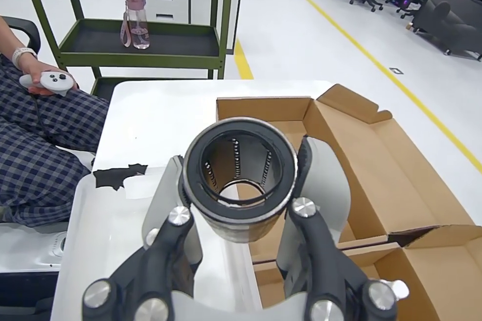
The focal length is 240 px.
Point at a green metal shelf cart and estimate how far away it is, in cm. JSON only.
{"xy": [93, 44], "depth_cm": 100.6}
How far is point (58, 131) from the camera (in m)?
0.592
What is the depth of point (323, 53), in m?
2.296
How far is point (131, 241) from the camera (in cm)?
34.7
